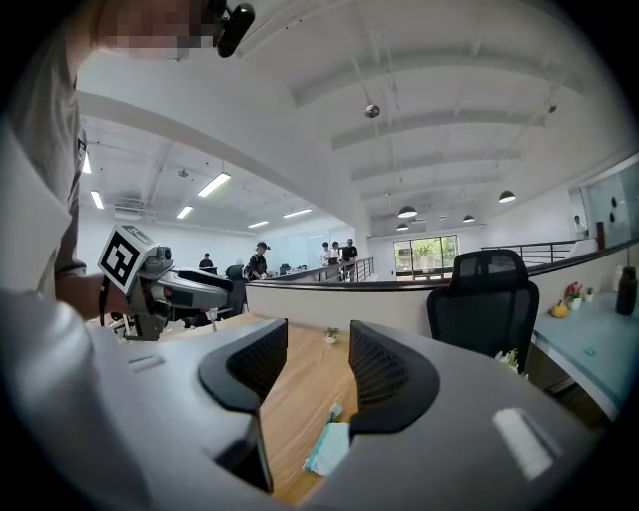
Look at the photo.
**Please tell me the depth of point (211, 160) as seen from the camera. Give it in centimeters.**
284.7

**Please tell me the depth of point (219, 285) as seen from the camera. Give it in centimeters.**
23.1

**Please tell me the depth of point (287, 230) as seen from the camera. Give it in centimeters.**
656.3

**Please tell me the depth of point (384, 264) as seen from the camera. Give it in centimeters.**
629.9

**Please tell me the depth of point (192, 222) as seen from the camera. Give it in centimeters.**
491.0

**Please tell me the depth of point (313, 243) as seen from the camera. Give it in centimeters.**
610.7

